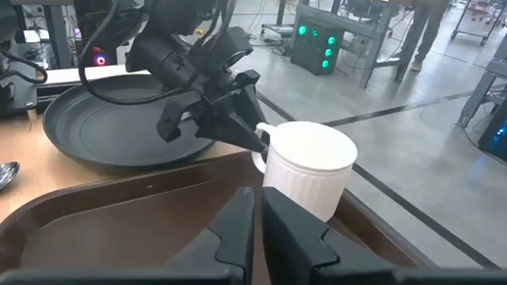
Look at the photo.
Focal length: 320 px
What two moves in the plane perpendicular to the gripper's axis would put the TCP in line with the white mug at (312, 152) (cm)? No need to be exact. 7 centimetres right, then 5 centimetres down
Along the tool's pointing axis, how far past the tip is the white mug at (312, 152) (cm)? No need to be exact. 19 centimetres
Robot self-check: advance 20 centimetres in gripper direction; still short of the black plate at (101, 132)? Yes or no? Yes
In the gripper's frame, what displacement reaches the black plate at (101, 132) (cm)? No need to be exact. 20 centimetres left, then 8 centimetres down, then 35 centimetres forward
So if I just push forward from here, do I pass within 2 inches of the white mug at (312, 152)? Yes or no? No
